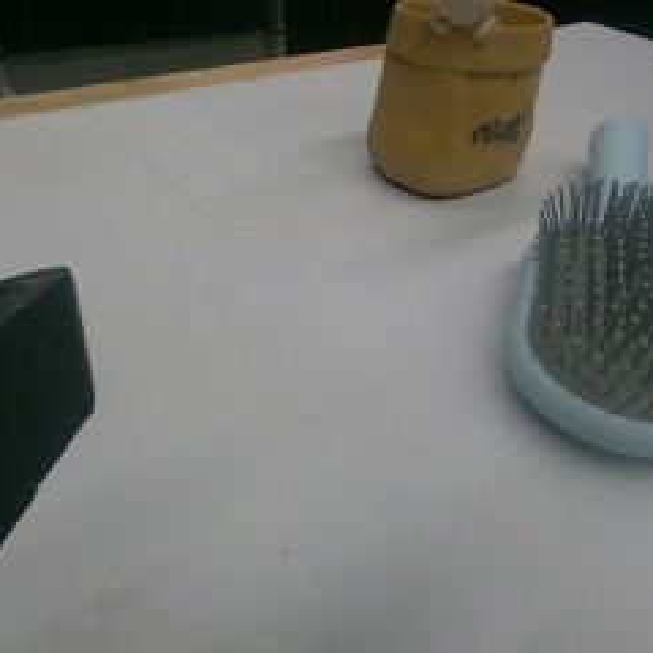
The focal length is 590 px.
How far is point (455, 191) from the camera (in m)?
0.288
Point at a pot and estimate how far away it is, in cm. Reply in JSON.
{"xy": [458, 93], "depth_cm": 26.0}
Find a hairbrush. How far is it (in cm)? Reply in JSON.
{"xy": [608, 314], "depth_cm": 16.5}
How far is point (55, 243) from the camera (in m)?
0.241
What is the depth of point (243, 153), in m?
0.323
